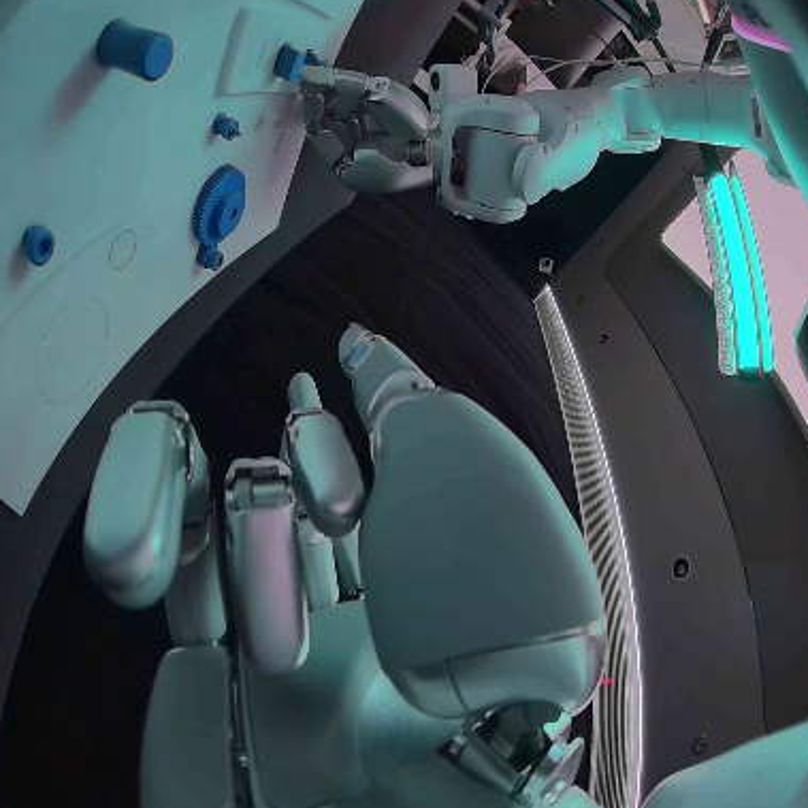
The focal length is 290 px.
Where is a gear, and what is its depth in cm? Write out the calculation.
Location: (220, 197)
Opposite edges: (214, 243), (222, 166)
Size in pixels = sqrt((222 - 214)^2 + (243 - 166)^2) = 77 px
Physical size: about 5.3 cm
Depth = focal length * physical size / size in pixels = 290 * 5.3 / 77 = 20.0 cm
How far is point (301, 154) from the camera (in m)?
0.293
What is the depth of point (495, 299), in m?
1.994
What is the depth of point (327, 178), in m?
0.425
